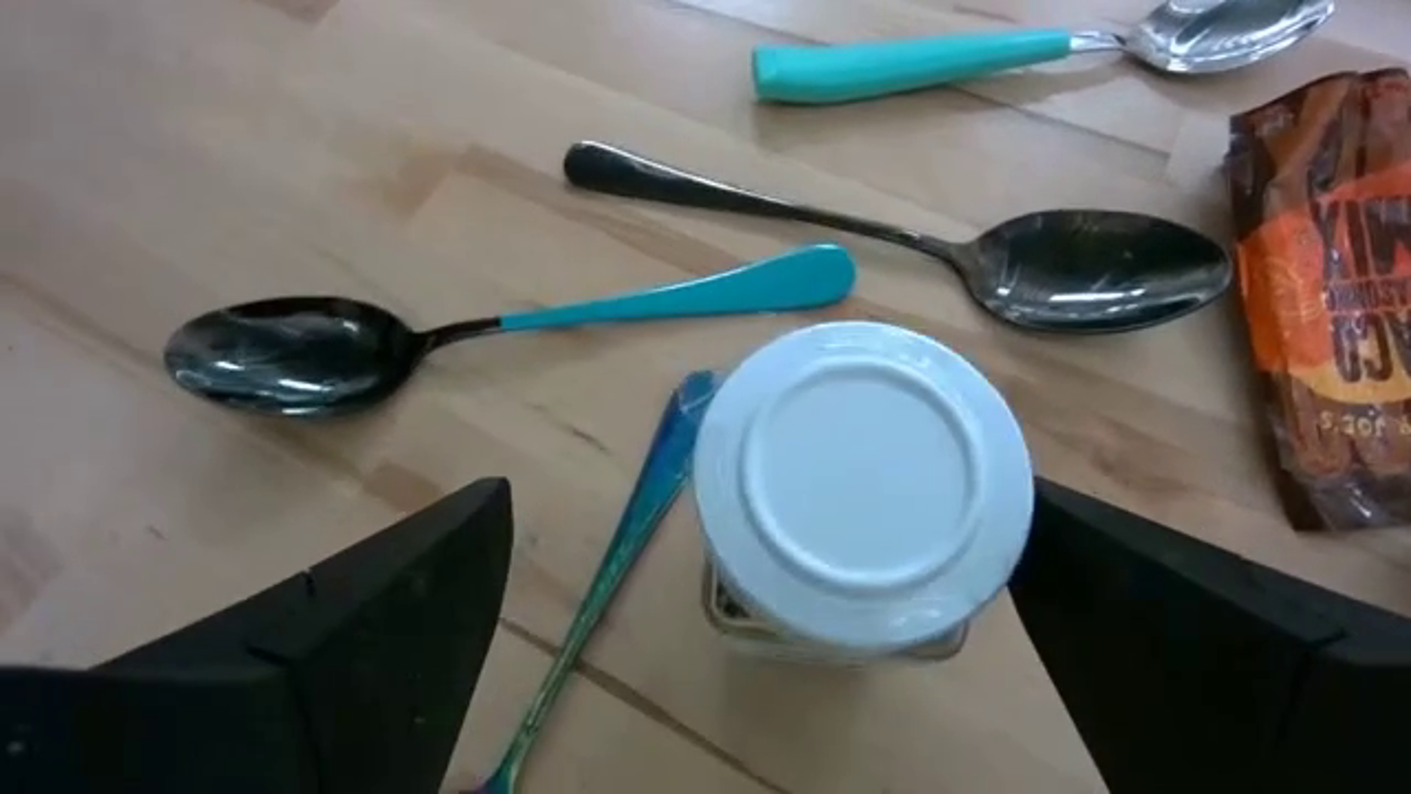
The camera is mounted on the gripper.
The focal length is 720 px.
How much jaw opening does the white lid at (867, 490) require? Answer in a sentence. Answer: The real-world width of the white lid at (867, 490) is close to 4.3 cm.
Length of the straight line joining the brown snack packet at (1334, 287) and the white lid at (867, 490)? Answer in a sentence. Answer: The vector from the brown snack packet at (1334, 287) to the white lid at (867, 490) has a length of 19.1 cm.
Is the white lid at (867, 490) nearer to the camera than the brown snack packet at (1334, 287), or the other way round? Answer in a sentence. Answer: From the camera's viewpoint, the closer of the brown snack packet at (1334, 287) and the white lid at (867, 490) is the white lid.
